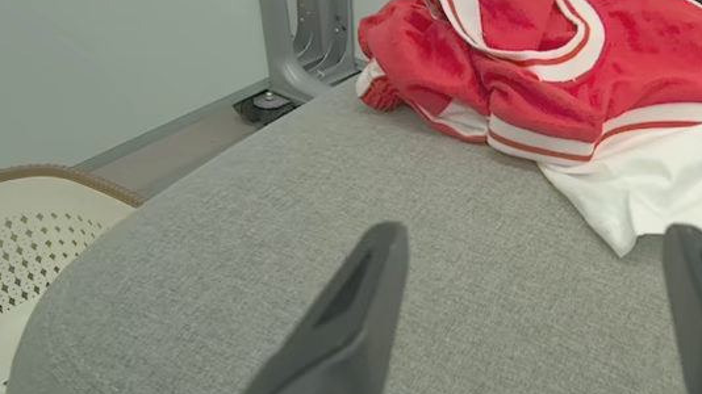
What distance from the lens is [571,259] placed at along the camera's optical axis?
0.260 m

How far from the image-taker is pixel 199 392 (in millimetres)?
250

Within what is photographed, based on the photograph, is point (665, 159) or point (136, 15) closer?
point (665, 159)

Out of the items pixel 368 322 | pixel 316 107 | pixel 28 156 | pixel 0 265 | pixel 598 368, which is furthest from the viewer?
pixel 28 156

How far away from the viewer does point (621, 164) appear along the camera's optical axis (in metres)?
0.282

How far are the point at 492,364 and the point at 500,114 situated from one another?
130mm

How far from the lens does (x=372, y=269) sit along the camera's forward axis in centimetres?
9.4

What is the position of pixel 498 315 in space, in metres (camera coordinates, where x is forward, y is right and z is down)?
(0.244, 0.057, 0.046)

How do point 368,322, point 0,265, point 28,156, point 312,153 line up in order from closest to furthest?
point 368,322, point 312,153, point 0,265, point 28,156

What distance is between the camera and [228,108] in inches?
40.88

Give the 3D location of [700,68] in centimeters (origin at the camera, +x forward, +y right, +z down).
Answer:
(32.4, 19.0, -7.2)

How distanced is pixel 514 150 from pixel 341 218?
0.090 meters

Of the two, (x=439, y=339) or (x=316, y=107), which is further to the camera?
(x=316, y=107)

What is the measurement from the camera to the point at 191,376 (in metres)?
0.255

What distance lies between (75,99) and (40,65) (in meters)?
0.056

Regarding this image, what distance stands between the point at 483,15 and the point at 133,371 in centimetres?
23.7

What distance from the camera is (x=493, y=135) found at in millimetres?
315

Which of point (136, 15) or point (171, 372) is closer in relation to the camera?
point (171, 372)

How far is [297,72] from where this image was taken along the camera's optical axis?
39.87 inches

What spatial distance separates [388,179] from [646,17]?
0.180 metres

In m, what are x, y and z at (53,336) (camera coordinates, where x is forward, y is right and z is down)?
(0.294, -0.118, 0.057)

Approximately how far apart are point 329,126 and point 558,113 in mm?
136

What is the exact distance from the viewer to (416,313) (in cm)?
25.1
